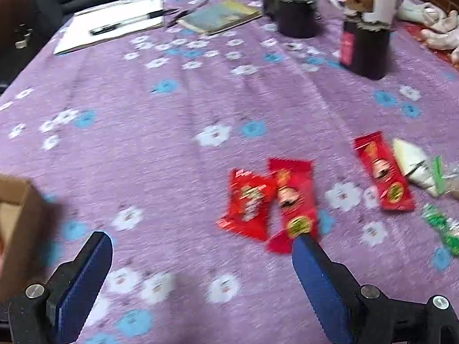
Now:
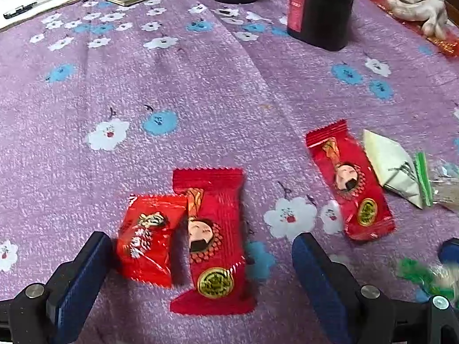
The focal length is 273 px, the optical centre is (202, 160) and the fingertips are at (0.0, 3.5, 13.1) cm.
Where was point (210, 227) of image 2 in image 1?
[296, 192]
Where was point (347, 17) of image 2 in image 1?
[385, 53]
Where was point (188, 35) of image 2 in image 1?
[265, 65]
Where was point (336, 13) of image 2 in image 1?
[378, 48]
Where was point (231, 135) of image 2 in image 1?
[304, 139]
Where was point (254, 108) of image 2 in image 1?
[319, 121]
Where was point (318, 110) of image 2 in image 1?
[363, 124]
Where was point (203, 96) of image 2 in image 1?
[283, 111]
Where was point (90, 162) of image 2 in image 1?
[202, 153]
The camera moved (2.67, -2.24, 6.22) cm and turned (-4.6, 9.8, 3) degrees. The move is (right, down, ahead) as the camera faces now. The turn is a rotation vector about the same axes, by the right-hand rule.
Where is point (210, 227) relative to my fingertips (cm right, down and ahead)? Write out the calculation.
In image 1: (296, 192)
Lens distortion: small
With the camera's turn undone = (296, 192) rotated by (4.6, -9.8, -3) degrees = (247, 165)
Disparity in y = 165 - 227 = -62 px
Pixels from centre = 165 - 160 = 5 px
Depth = (focal length * move down - pixels from centre * move ahead) / disparity = (273 * (-2.24) - 5 * 6.22) / (-62) = (-611.52 - 31.1) / (-62) = -642.62 / (-62) = 10.4 cm
Right of the camera = (x - centre x) * depth / focal length = (210 - 202) * 10.4 / 273 = 0.3 cm
Down from the camera = (y - centre y) * depth / focal length = (227 - 160) * 10.4 / 273 = 2.6 cm
Offset = (right, down, depth) - fingertips = (0.3, 2.6, 10.4) - (0.0, 3.5, 13.1) = (0.3, -0.9, -2.7) cm
Between the fingers? maybe
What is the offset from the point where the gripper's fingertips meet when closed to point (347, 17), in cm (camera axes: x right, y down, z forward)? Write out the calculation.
In image 1: (385, 53)
Lens distortion: too large to triangulate
Estimated depth: about 18.2 cm
Right of the camera: about 12.2 cm
Down from the camera: about -12.0 cm
Offset = (right, down, depth) - fingertips = (12.2, -12.0, 18.2) - (0.0, 3.5, 13.1) = (12.2, -15.5, 5.1) cm
Between the fingers? no
